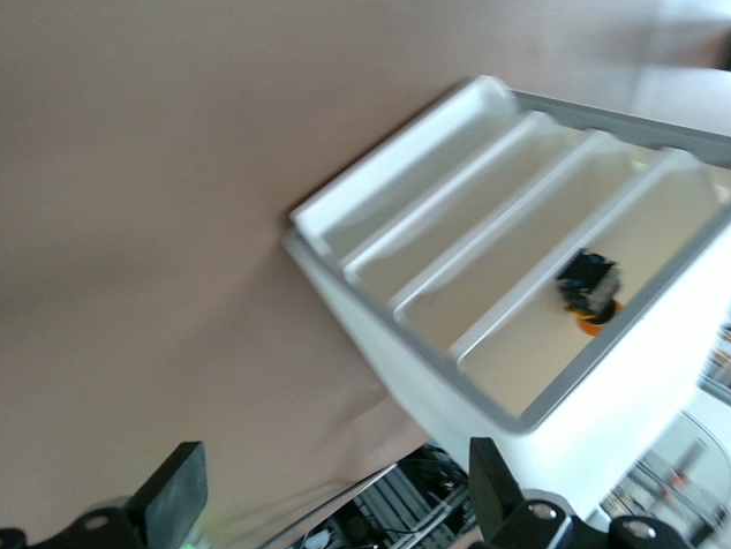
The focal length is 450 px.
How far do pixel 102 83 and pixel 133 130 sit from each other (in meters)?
0.034

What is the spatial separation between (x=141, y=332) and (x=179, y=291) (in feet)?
0.161

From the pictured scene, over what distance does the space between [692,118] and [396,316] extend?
852 millimetres

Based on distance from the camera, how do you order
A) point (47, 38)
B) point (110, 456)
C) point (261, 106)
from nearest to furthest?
1. point (47, 38)
2. point (261, 106)
3. point (110, 456)

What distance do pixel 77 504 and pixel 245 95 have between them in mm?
424

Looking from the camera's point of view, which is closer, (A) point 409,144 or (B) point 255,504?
(A) point 409,144

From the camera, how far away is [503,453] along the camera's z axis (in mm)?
263

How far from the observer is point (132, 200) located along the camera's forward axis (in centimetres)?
33.7

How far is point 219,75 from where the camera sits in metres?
0.332

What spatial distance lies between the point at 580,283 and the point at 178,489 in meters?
0.289

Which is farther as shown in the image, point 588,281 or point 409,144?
point 409,144

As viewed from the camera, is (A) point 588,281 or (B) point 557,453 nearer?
(B) point 557,453

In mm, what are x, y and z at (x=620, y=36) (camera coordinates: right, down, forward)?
(337, -314, 586)

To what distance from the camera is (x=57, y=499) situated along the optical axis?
1.385 ft

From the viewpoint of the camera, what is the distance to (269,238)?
42.4 centimetres

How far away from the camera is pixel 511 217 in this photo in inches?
14.51

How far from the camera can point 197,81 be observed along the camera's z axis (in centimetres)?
32.6

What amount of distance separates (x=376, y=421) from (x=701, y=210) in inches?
20.04

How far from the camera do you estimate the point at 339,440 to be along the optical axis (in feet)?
2.150

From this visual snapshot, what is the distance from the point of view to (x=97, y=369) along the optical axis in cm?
38.4

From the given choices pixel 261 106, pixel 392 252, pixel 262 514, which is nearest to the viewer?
pixel 261 106

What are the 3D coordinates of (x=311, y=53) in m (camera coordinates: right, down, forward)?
(-0.044, -0.180, 0.364)

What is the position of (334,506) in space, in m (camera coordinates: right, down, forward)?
(-0.051, 0.388, 0.738)
